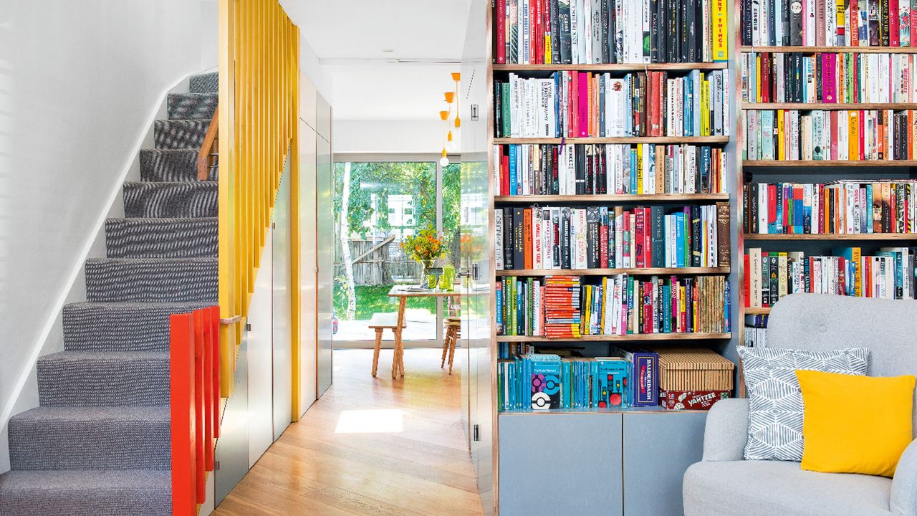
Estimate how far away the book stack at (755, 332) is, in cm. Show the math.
Edge pixels: (756, 314), (756, 346)
Actual size ≈ 13.2 cm
Size in pixels = 346 − 314 = 32 px
Focal length ≈ 670 px
Depth = focal length × actual size ÷ size in pixels = 670 × 13.2 ÷ 32 = 276.4 cm
